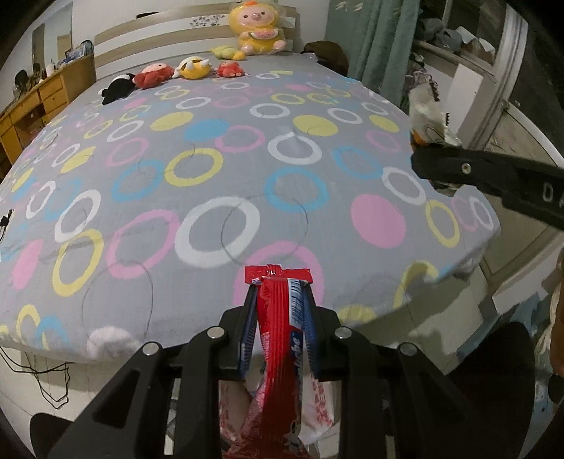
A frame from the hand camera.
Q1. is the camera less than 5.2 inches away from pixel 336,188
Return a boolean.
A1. False

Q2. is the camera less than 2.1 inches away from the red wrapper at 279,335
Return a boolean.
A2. False

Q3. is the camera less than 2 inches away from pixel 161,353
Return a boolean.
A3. False

